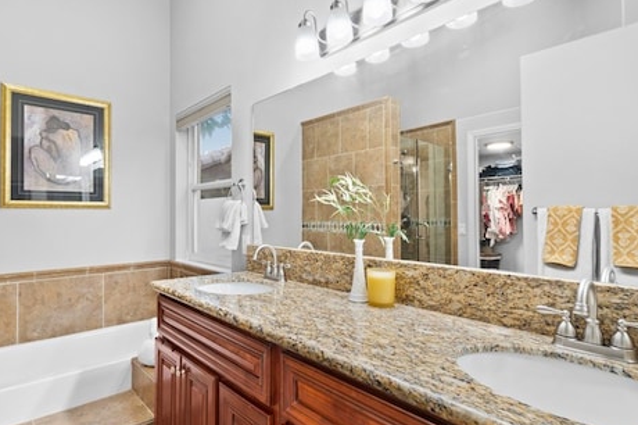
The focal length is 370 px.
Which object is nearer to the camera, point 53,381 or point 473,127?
point 473,127

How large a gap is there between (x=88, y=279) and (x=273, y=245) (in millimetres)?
1549

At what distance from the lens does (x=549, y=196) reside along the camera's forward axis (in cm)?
109

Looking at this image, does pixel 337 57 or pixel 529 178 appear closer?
pixel 529 178

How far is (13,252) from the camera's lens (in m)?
2.24

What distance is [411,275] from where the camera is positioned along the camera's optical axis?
136 cm

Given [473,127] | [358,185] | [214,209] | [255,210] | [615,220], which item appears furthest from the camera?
[214,209]

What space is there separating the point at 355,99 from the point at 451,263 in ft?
2.53

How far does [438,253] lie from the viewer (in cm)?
132

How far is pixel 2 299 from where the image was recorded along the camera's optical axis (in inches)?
86.0

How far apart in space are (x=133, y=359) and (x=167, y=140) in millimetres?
1703

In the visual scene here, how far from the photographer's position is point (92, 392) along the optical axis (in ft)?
6.50

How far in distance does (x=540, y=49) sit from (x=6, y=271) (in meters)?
2.97

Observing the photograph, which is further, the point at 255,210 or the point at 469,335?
the point at 255,210

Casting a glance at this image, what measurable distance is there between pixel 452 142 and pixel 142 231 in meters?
2.42

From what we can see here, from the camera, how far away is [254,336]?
3.61ft

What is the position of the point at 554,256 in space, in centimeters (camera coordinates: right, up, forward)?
(63, -12, 107)

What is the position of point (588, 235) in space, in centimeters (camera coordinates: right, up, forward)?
(68, -6, 103)

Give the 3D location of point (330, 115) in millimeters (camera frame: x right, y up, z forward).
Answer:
(44, 433, 1715)

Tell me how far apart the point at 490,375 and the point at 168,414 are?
1356 millimetres

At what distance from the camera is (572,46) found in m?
1.06

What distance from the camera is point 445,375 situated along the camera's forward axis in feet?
2.44

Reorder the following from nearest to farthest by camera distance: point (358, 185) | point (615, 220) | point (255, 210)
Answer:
point (615, 220), point (358, 185), point (255, 210)
